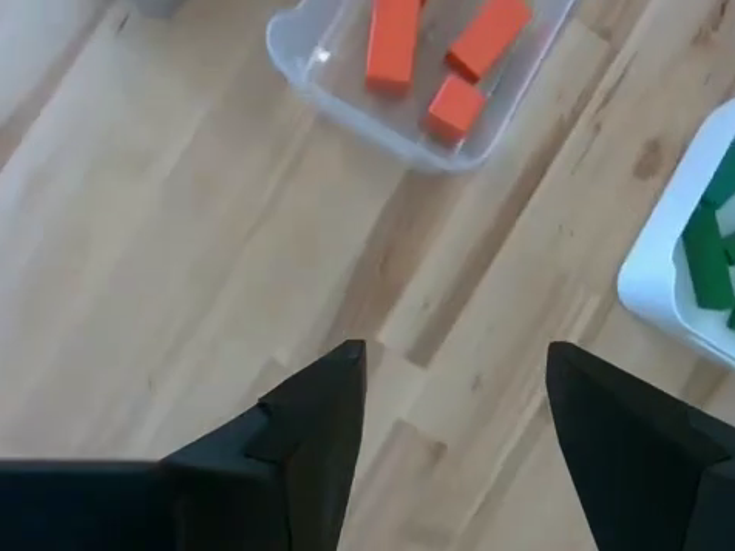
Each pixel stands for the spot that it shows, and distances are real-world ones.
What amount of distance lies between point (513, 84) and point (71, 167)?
30.6 cm

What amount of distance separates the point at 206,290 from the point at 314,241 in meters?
0.08

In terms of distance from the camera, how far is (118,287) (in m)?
0.35

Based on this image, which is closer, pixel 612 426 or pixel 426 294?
pixel 612 426

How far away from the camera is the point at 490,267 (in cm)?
35.7

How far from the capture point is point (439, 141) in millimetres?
352

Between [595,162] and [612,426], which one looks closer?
[612,426]

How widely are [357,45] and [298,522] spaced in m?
0.34

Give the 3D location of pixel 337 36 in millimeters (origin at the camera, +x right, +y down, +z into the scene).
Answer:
(-20, -165, 349)

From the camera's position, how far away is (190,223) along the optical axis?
1.153 ft

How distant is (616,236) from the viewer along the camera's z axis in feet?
1.18

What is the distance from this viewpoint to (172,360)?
35.4cm

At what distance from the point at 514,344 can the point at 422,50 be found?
0.22 m

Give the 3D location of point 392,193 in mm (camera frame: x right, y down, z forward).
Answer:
(19, -58, 354)

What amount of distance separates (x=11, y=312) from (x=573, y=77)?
0.42 meters

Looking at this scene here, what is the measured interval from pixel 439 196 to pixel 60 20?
27.2 cm

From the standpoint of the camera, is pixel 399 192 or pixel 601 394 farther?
pixel 399 192

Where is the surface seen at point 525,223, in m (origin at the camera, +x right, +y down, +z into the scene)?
(0.116, -0.038, 0.357)

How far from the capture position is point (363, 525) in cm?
36.2

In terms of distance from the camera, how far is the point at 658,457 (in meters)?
0.06

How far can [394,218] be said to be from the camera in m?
0.35
